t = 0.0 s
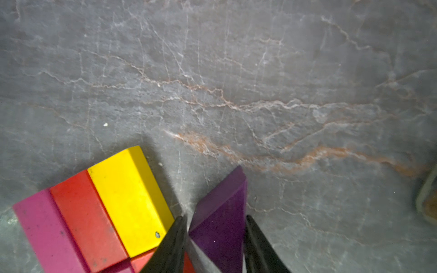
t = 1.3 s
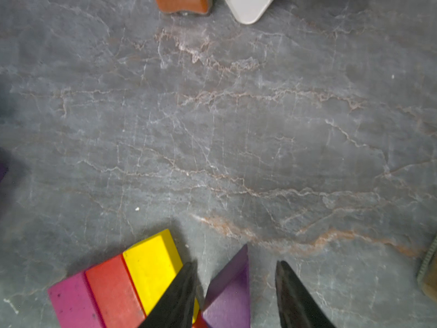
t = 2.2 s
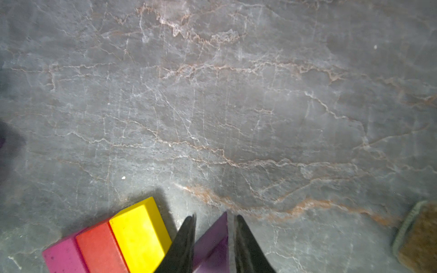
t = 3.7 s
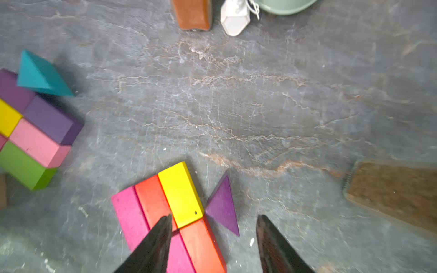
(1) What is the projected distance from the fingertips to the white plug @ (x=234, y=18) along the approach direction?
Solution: 139 mm
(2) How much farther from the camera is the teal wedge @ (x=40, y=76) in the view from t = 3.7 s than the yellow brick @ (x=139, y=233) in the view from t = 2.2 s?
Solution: 59 mm
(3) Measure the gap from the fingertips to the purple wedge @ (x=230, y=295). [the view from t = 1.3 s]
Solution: 29 mm
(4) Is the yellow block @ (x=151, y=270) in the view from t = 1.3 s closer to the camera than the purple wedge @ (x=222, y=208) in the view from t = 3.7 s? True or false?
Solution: true
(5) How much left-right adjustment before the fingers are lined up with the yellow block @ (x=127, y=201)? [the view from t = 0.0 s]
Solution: left 55 mm
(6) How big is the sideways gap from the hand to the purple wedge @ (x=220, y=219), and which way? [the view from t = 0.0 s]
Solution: right 3 mm
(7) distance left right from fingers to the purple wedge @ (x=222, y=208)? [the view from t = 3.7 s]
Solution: right 8 mm
